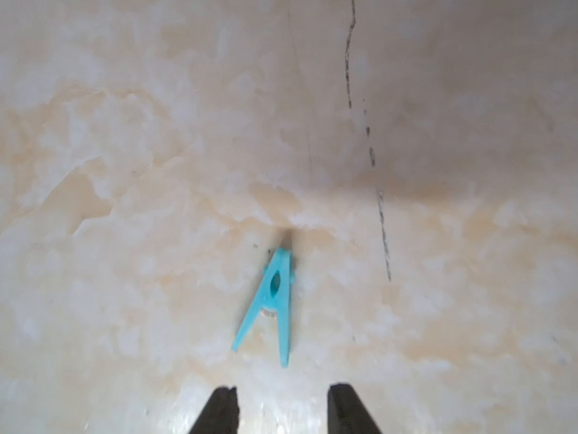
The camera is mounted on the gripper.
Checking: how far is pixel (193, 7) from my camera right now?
16.8 centimeters.
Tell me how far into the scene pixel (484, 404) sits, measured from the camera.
16.1 centimeters.
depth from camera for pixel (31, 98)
18.0 centimeters.
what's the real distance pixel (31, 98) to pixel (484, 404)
29.0 centimeters.
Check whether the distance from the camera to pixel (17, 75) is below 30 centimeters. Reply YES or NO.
YES.
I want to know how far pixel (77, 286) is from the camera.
18.2 centimeters.
